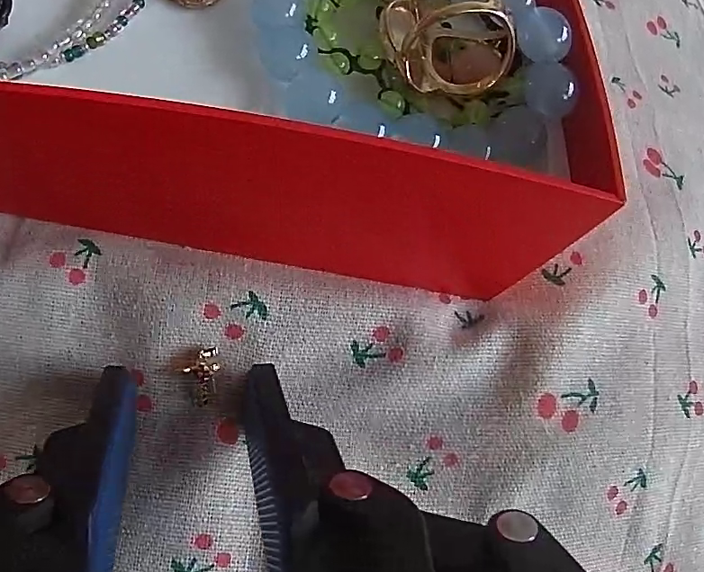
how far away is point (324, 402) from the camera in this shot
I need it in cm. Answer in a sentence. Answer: From where the picture was taken, point (324, 402) is about 12.3 cm away.
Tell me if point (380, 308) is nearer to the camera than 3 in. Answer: no
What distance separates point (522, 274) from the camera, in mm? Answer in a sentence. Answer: From where the picture was taken, point (522, 274) is about 122 mm away.
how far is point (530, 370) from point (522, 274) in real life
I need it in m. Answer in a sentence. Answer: Measured point to point, point (522, 274) and point (530, 370) are 0.026 m apart.
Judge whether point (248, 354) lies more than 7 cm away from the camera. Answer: yes
